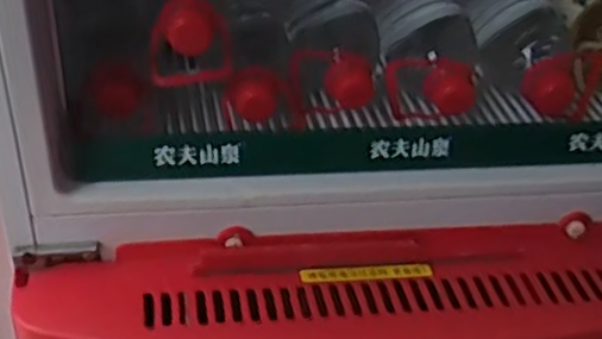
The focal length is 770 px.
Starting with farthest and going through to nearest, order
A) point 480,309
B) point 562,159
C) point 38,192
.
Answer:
1. point 562,159
2. point 480,309
3. point 38,192

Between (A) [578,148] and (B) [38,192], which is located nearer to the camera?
(B) [38,192]

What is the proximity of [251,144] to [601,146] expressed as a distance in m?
0.30

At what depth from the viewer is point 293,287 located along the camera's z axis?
24.33 inches

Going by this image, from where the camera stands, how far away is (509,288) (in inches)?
25.55

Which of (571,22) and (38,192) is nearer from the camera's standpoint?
(38,192)

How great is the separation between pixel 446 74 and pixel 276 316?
24.9cm

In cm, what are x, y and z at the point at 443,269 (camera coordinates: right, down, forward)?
(11.9, 8.4, 65.2)

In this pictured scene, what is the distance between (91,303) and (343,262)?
0.21m

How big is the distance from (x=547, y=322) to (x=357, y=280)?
0.521 feet

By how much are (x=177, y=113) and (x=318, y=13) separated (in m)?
0.15

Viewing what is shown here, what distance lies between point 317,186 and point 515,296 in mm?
190

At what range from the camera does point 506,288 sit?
2.128ft

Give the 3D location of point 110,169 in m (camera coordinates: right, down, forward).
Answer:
(-0.158, 0.000, 0.626)

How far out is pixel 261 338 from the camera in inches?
22.86

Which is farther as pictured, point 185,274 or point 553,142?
point 553,142

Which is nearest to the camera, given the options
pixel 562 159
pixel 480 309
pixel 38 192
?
pixel 38 192

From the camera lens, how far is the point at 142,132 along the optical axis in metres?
0.63

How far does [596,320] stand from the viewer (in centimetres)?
64.2

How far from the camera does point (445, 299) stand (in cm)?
62.8

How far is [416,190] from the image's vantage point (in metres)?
0.71

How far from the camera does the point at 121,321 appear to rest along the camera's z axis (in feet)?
1.89

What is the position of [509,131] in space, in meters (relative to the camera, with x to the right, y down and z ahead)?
(0.191, -0.034, 0.721)
